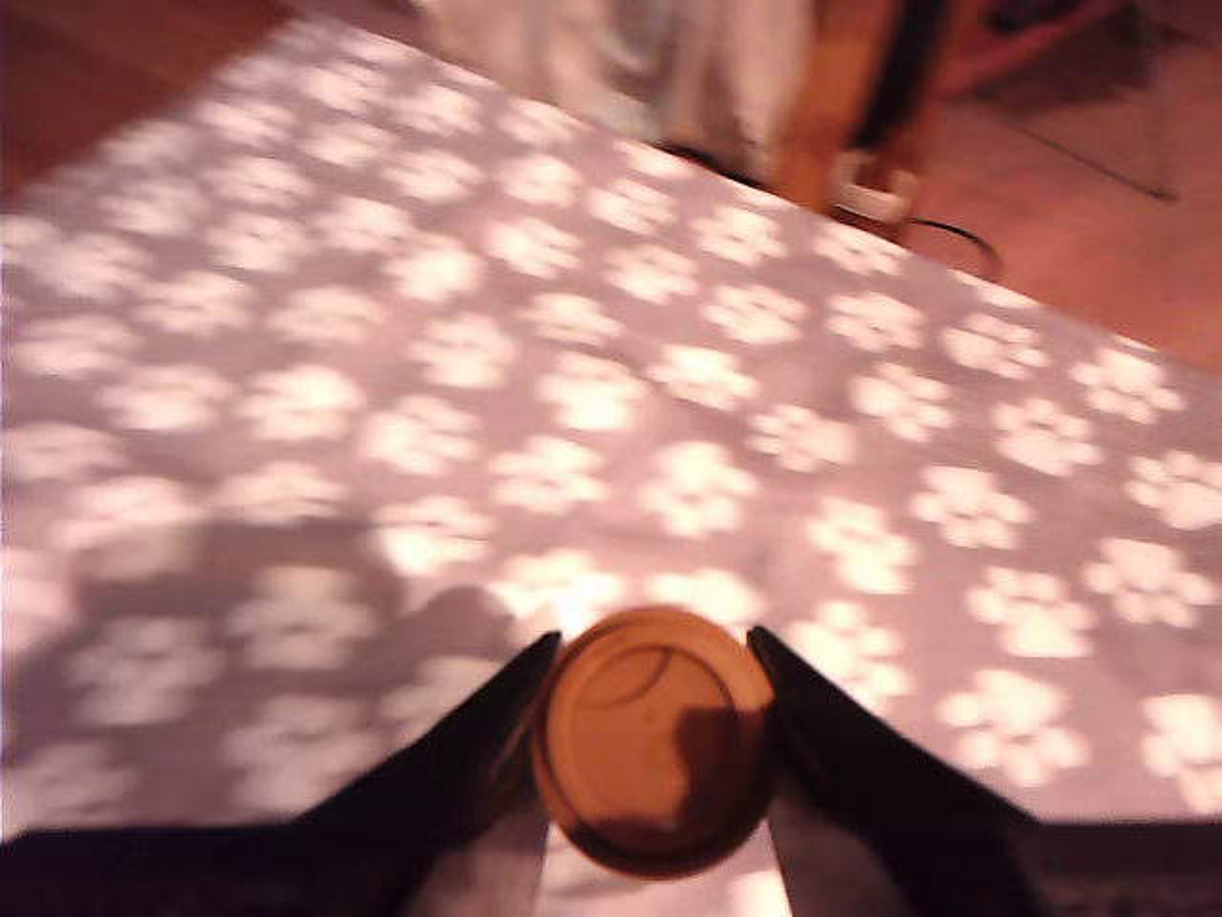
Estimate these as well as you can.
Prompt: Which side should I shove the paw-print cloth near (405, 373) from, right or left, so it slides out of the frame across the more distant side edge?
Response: left

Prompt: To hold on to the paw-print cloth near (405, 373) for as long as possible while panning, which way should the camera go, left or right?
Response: left

